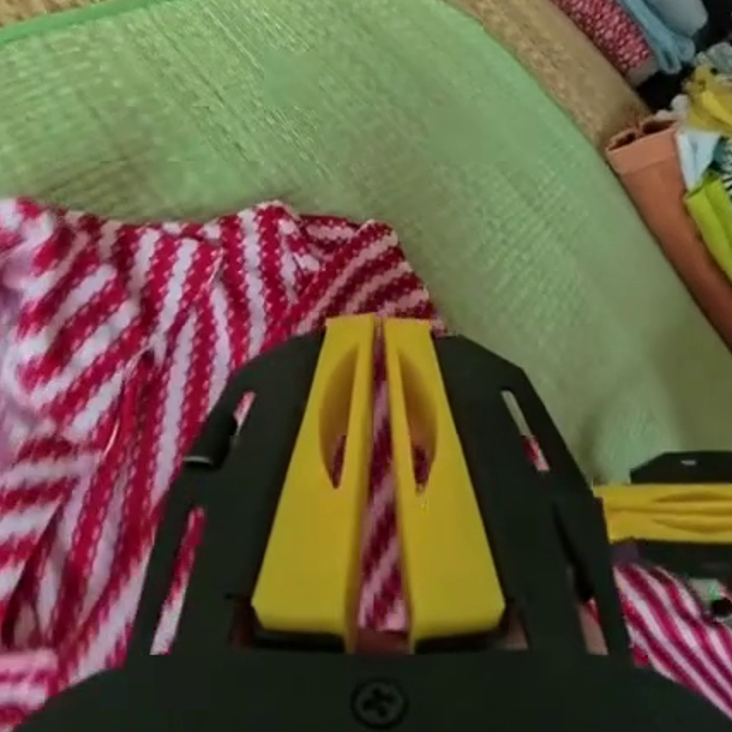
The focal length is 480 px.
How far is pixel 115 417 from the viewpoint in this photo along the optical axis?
0.192 m

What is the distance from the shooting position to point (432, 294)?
30.8 centimetres

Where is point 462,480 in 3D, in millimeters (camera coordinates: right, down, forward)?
(17, 20, 82)

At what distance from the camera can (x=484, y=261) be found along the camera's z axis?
343mm

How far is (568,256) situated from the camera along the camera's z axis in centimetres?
40.2

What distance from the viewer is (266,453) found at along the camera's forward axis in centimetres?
8.7

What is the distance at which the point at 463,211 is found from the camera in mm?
352

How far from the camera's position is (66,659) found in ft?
0.471

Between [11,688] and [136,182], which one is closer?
[11,688]

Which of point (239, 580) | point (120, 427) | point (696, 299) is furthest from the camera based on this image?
point (696, 299)

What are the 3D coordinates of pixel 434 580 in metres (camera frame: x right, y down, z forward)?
(0.010, 0.032, 0.068)

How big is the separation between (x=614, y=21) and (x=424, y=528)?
1.056 m

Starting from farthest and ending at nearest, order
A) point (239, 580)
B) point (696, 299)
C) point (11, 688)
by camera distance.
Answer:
point (696, 299) → point (11, 688) → point (239, 580)

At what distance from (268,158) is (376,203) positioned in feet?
0.255

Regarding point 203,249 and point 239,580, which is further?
point 203,249

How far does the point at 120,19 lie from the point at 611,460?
0.490m

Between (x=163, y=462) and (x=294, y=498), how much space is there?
5.61 inches

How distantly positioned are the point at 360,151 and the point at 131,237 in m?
0.179

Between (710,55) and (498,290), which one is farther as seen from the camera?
(710,55)

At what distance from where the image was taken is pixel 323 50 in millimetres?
344

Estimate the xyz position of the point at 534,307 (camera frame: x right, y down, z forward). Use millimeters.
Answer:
(129, -44, 353)

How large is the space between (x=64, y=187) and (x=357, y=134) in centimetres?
20.5

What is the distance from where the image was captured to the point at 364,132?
33.0cm
